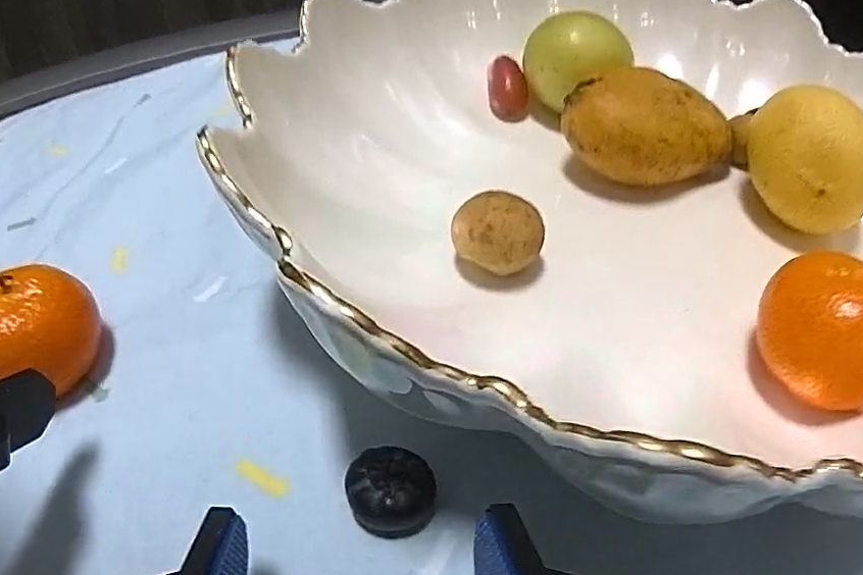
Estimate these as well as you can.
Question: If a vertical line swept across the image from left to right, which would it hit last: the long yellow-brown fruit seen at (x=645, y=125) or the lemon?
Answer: the lemon

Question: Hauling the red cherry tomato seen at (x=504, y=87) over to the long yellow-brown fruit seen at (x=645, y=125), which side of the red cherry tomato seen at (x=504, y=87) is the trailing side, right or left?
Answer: left

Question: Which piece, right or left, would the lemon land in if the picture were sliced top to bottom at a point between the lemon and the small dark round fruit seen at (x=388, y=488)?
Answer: right

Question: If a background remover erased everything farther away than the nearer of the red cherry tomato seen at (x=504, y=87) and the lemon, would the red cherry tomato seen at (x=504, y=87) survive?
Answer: no

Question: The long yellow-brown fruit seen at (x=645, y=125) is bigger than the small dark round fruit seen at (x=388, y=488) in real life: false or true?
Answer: true

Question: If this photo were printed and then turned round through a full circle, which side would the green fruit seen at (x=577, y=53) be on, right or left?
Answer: right

